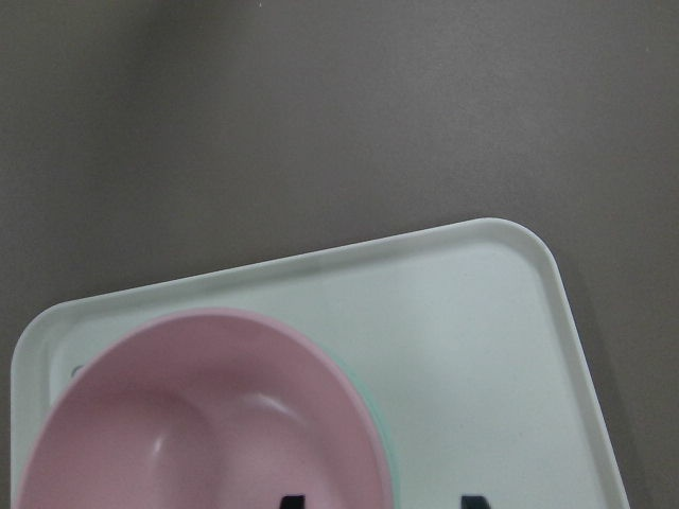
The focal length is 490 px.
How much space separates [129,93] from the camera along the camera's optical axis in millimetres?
328

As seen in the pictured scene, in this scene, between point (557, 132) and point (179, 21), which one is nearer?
point (557, 132)

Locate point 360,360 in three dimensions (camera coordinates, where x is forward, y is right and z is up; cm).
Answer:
(26.9, 1.1, -5.9)

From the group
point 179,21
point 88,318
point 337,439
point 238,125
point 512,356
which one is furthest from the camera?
point 179,21

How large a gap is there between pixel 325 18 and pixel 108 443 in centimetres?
28.2

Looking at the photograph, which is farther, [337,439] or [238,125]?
[238,125]

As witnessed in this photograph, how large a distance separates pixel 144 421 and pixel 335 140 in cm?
18.9

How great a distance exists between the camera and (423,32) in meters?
0.316

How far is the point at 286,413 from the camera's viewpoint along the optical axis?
238 mm

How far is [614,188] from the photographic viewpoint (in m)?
0.277

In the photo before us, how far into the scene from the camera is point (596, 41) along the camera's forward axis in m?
0.301

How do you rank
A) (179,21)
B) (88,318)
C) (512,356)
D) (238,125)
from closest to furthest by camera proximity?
1. (512,356)
2. (88,318)
3. (238,125)
4. (179,21)

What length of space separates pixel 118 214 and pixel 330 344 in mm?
157

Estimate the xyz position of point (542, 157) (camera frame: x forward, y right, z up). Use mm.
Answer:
(287, 118, 56)

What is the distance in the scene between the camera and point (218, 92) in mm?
321

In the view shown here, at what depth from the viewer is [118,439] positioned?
0.225m

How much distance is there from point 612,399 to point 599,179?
12.1cm

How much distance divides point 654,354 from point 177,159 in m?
0.295

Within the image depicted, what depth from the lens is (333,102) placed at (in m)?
0.311

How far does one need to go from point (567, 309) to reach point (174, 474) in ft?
0.702

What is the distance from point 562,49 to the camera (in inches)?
11.91

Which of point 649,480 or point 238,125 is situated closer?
point 649,480

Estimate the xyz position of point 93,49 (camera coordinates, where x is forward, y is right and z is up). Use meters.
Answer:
(0.341, -0.172, 0.142)
